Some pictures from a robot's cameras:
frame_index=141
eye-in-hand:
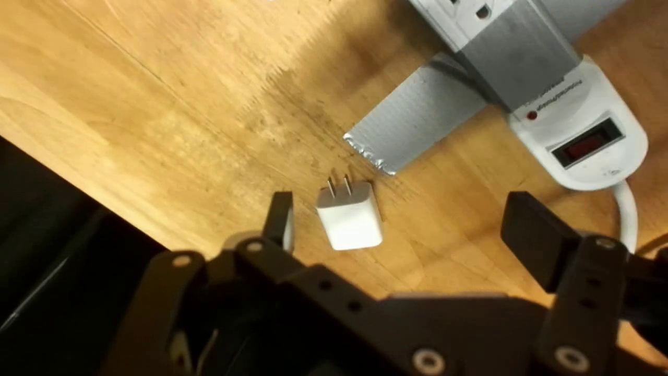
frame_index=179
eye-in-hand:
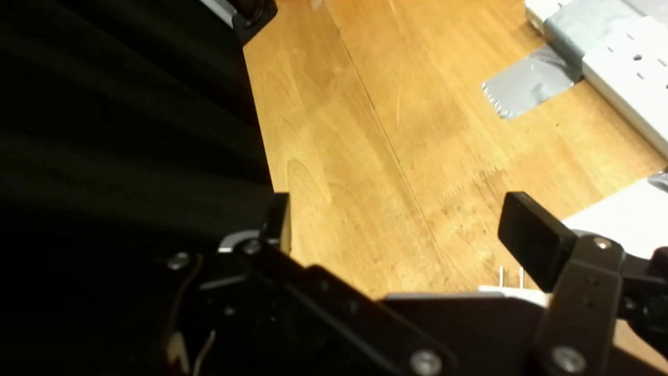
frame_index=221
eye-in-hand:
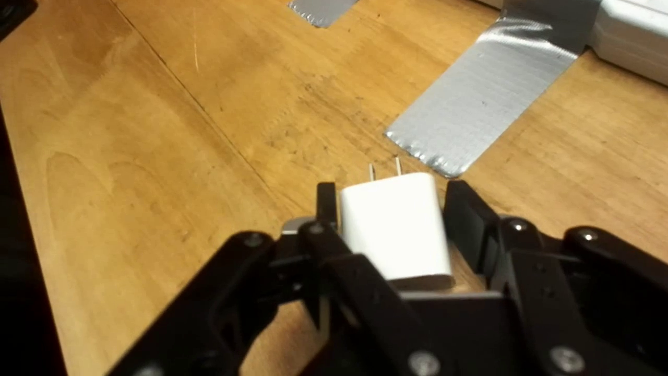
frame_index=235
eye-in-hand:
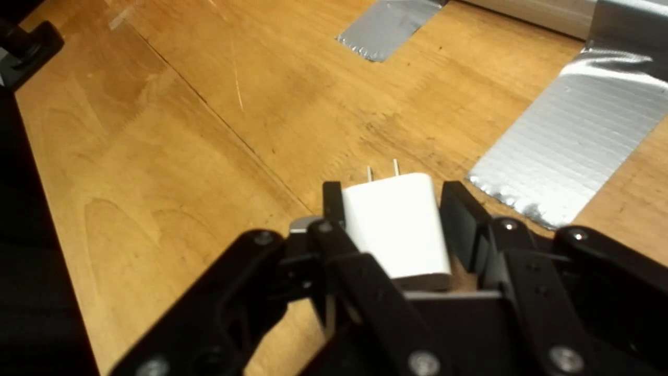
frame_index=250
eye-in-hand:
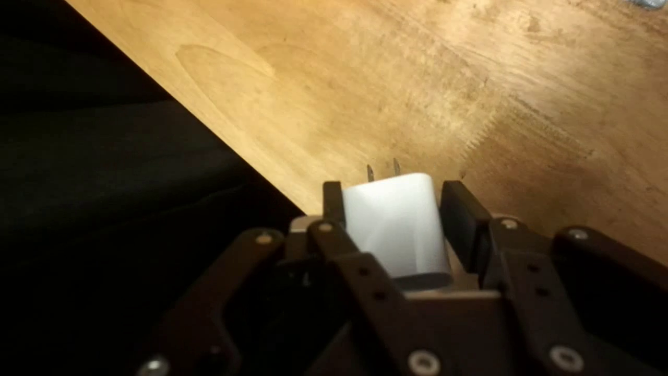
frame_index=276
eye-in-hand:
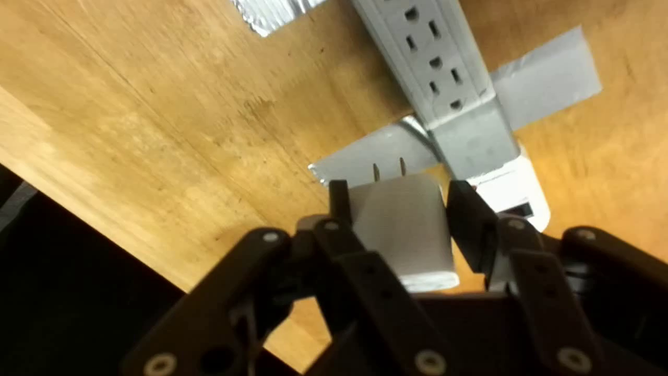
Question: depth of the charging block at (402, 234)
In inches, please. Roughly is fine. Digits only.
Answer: 6

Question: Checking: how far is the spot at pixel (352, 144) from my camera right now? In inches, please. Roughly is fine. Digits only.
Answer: 11

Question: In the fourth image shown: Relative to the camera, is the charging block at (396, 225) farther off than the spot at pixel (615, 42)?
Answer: No

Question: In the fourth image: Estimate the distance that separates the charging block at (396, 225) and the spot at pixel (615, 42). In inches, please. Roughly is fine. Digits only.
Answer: 6

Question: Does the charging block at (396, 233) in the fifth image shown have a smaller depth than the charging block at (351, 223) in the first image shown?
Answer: Yes

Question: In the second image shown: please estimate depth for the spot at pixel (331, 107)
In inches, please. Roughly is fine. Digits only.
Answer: 18

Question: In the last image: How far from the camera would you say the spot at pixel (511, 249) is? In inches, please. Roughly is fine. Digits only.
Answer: 4

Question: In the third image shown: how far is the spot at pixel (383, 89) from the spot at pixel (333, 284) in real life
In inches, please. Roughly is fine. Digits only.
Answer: 6

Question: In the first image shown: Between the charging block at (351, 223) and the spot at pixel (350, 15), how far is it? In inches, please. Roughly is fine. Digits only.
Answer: 5

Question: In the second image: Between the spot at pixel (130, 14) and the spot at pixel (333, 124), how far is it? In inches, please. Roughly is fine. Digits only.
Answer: 11

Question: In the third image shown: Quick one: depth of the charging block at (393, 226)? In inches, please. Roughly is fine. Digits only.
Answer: 6

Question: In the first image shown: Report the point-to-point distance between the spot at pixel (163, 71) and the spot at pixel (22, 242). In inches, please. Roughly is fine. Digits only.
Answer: 7

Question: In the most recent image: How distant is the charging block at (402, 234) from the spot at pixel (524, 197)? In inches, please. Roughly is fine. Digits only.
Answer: 6

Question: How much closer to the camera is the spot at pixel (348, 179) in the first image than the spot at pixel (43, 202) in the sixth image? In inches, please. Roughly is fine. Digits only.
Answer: 2

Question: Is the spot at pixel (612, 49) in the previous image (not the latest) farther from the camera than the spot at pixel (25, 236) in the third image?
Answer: No

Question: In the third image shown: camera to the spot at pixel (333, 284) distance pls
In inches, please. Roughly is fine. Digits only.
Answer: 4

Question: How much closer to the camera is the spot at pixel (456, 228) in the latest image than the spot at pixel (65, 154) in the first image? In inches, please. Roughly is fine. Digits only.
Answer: 7

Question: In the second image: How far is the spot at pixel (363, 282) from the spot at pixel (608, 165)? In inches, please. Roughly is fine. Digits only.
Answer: 8

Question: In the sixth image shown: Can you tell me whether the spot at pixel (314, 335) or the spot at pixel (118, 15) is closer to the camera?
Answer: spot at pixel (118, 15)

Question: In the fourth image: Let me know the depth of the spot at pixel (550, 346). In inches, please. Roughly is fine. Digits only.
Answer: 3

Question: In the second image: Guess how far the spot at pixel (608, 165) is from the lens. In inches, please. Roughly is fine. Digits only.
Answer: 11

